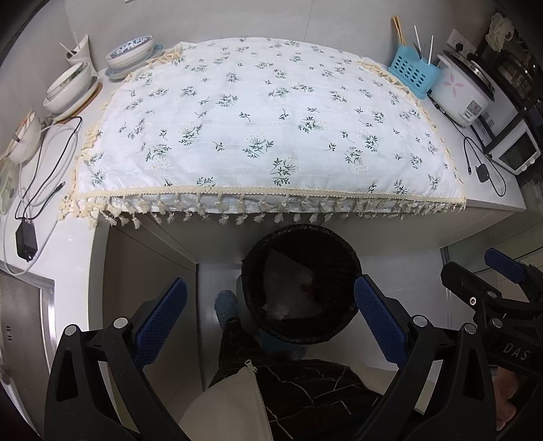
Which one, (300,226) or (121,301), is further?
(300,226)

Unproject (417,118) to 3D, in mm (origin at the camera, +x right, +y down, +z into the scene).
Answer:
(390, -277, 396)

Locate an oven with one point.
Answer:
(518,153)

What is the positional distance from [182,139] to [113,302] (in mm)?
319

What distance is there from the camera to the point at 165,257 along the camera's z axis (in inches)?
22.86

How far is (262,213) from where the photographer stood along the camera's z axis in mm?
338

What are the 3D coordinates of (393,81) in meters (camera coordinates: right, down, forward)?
(0.372, -0.425, 0.437)

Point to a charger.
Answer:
(25,239)

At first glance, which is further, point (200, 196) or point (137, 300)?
point (137, 300)

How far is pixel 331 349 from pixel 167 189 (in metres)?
1.087

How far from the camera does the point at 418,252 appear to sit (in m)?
1.172

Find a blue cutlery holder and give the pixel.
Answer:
[412, 70]

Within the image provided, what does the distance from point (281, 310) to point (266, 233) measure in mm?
216

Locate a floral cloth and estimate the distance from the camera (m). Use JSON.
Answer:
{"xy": [265, 115], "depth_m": 0.327}

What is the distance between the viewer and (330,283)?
1.890 feet

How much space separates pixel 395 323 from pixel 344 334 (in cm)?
111.2

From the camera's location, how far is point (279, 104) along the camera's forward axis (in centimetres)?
34.1

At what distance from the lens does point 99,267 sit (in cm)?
24.1

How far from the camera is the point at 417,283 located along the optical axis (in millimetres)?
1100

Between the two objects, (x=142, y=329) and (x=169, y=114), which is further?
(x=169, y=114)

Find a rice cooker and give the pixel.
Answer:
(458, 92)

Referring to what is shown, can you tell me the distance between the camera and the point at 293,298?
1.866 ft
